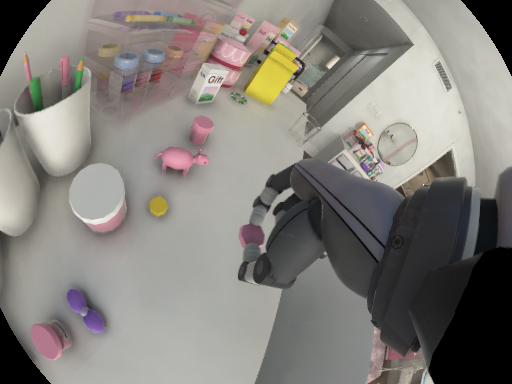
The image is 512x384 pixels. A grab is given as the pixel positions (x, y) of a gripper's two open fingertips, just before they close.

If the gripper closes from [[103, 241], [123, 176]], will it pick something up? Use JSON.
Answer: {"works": true}

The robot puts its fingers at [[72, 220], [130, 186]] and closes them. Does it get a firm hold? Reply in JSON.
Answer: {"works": true}

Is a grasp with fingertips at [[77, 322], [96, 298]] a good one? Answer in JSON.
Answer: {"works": true}

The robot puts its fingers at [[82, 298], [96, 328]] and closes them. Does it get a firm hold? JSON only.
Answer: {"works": false, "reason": "too_narrow"}

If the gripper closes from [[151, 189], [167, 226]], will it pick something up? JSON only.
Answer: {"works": true}

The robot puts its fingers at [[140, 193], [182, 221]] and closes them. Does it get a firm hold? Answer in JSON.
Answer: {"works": false, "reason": "blocked"}

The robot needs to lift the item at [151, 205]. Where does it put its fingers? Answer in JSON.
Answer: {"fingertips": [[150, 223], [164, 192]]}

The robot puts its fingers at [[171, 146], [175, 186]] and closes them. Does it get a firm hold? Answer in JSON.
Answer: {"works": true}

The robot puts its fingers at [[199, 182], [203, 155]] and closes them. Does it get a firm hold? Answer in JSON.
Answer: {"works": true}

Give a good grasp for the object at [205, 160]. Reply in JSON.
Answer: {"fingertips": [[194, 153], [195, 179]]}

